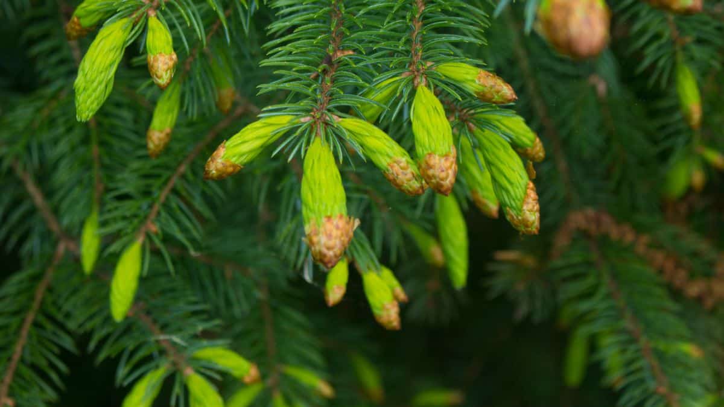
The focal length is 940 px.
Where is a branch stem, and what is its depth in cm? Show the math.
Position in the image: (184, 167)
Edge pixels: (136, 238), (245, 104)
Apparent size = sqrt((245 - 136)^2 + (238 - 104)^2) = 173 px
Real size: about 5.1 cm
Depth = focal length * real size / apparent size = 940 * 5.1 / 173 = 27.7 cm
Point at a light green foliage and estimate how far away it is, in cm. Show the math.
Position in the image: (100, 68)
Edge pixels: (78, 120), (120, 18)
Apparent size = sqrt((120 - 78)^2 + (120 - 18)^2) = 110 px
Real size: about 2.6 cm
Depth = focal length * real size / apparent size = 940 * 2.6 / 110 = 22.2 cm
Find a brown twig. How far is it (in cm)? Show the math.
Position in the image: (542, 110)
Edge pixels: (507, 11), (572, 200)
Apparent size = sqrt((572 - 507)^2 + (200 - 11)^2) = 200 px
Real size: about 7.2 cm
Depth = focal length * real size / apparent size = 940 * 7.2 / 200 = 33.8 cm
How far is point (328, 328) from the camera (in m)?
0.410
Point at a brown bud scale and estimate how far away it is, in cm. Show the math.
Position in the image: (330, 238)
Edge pixels: (314, 259), (347, 216)
Apparent size = sqrt((347 - 314)^2 + (259 - 216)^2) = 54 px
Real size: about 1.2 cm
Depth = focal length * real size / apparent size = 940 * 1.2 / 54 = 20.9 cm
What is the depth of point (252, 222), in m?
0.347
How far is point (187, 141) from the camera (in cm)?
28.1
